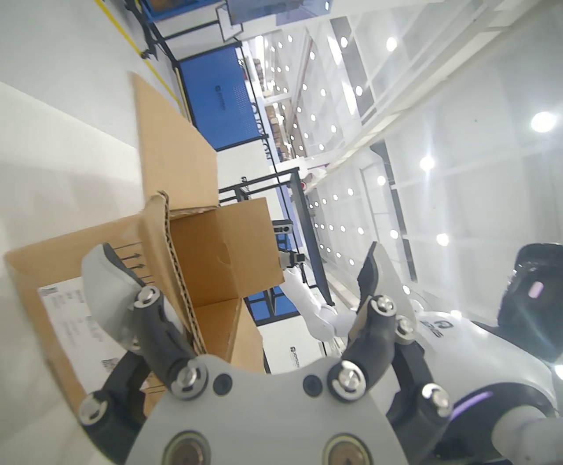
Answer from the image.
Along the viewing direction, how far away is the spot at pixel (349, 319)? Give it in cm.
71.0 cm

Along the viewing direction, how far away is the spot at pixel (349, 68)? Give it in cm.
439.1 cm

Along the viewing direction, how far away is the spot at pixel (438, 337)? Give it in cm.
40.8 cm

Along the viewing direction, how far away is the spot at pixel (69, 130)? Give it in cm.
30.2 cm

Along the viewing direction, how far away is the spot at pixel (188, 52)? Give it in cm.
289.7 cm

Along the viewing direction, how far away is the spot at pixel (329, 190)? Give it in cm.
649.1 cm

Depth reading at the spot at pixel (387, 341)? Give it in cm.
6.8 cm

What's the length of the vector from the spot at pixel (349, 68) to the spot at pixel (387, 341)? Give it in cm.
593.0 cm

